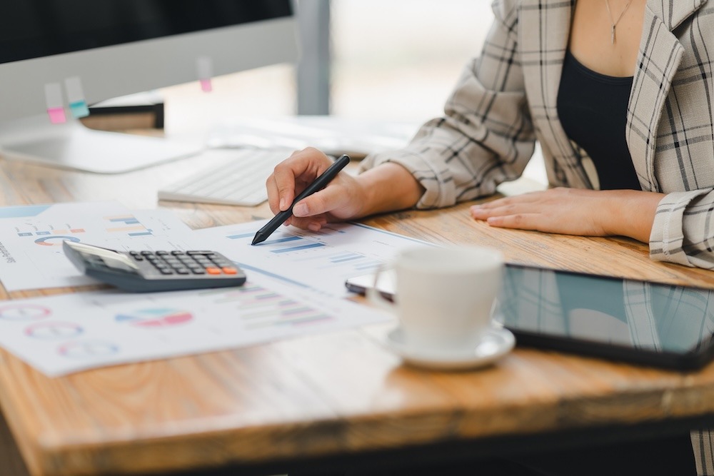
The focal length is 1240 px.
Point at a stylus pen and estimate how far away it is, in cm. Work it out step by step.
Pixel: (304, 193)
Edge pixels: (251, 244), (348, 156)
Size in pixels = sqrt((348 - 251)^2 + (244 - 156)^2) = 131 px
Physical size: about 14.1 cm
Distance = focal length * physical size / size in pixels = 1240 * 14.1 / 131 = 133.5 cm
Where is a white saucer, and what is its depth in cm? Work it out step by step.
Pixel: (457, 357)
Edge pixels: (390, 350), (513, 347)
Size in pixels = sqrt((513 - 390)^2 + (350 - 347)^2) = 123 px
Physical size: about 9.5 cm
Distance = focal length * physical size / size in pixels = 1240 * 9.5 / 123 = 95.8 cm
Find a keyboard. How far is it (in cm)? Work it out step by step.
Pixel: (228, 180)
Edge pixels: (158, 198), (288, 155)
Size in pixels = sqrt((288 - 158)^2 + (198 - 155)^2) = 137 px
Physical size: about 17.2 cm
Distance = focal length * physical size / size in pixels = 1240 * 17.2 / 137 = 155.7 cm
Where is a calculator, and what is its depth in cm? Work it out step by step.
Pixel: (155, 267)
Edge pixels: (65, 255), (245, 276)
Size in pixels = sqrt((245 - 65)^2 + (276 - 255)^2) = 181 px
Physical size: about 16.4 cm
Distance = focal length * physical size / size in pixels = 1240 * 16.4 / 181 = 112.4 cm
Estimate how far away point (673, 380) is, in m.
0.948
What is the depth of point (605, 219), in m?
1.338
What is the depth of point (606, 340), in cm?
98.6
